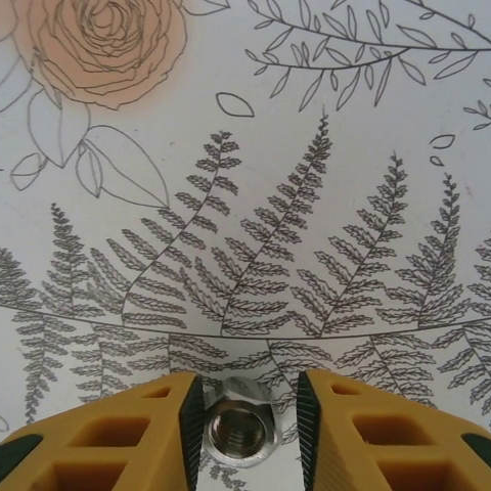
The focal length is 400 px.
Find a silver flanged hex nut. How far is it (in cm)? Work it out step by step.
Pixel: (241, 437)
Edges: (239, 467), (245, 378)
Span in the image = √((245 - 239)² + (467 - 378)²) = 89 px
Real span ≈ 2.2 cm
Depth = focal length · real span / span in the image = 400 · 2.2 / 89 = 9.9 cm
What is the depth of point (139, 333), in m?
0.102
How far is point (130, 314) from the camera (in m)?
0.102
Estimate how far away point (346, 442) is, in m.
0.061
